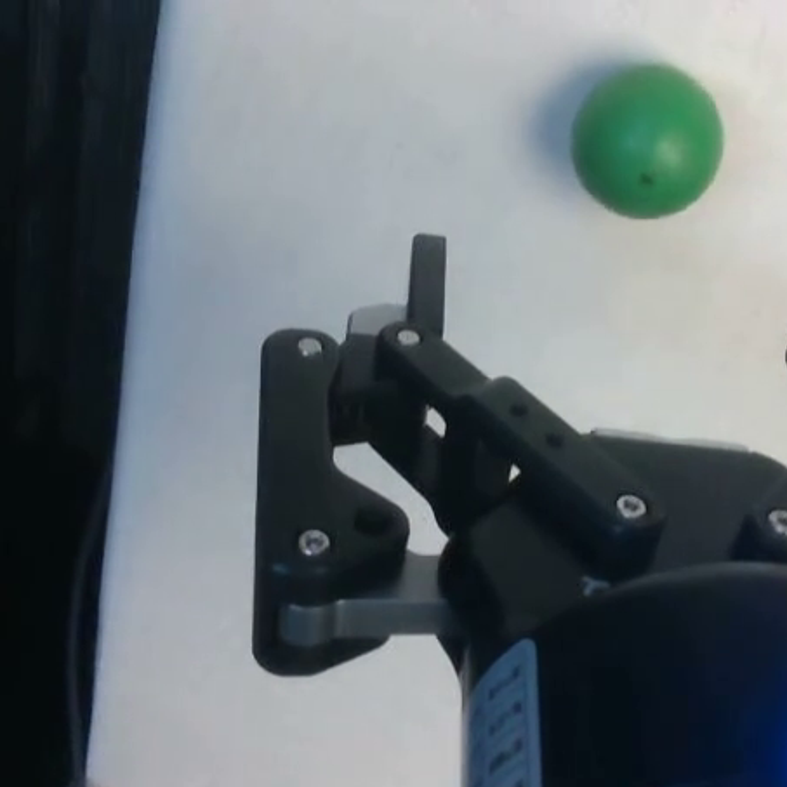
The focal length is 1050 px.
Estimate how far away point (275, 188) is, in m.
0.344
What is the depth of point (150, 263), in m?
0.363
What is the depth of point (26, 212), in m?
1.155
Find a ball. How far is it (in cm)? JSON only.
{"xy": [645, 139], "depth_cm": 29.3}
